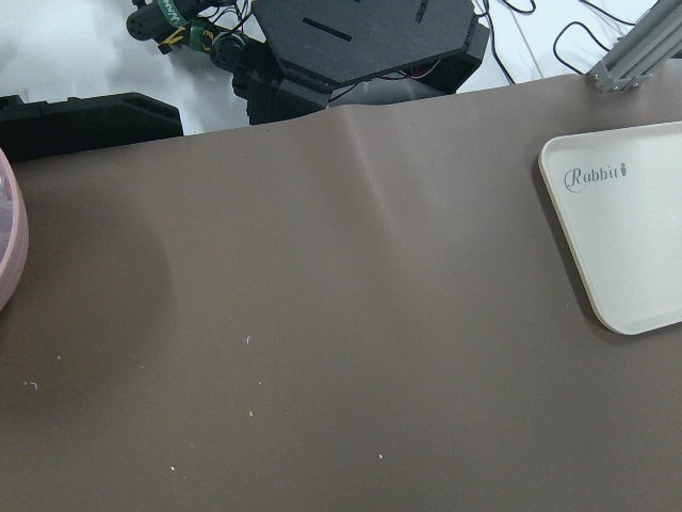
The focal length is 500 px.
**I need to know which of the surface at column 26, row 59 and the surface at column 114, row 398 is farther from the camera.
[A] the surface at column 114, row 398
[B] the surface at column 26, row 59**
[B]

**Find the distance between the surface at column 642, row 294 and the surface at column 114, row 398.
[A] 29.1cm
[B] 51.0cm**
[B]

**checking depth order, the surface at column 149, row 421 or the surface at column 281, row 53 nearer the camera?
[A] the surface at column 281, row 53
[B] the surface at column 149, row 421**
[B]

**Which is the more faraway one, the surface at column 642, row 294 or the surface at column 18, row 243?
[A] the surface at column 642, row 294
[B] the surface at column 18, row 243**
[A]

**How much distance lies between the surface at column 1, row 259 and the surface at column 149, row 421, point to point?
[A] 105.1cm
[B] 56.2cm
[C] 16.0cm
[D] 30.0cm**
[C]

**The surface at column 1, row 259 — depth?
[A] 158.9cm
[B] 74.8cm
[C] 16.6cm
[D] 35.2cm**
[D]

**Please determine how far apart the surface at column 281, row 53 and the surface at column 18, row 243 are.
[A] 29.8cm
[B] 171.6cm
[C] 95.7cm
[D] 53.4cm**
[A]

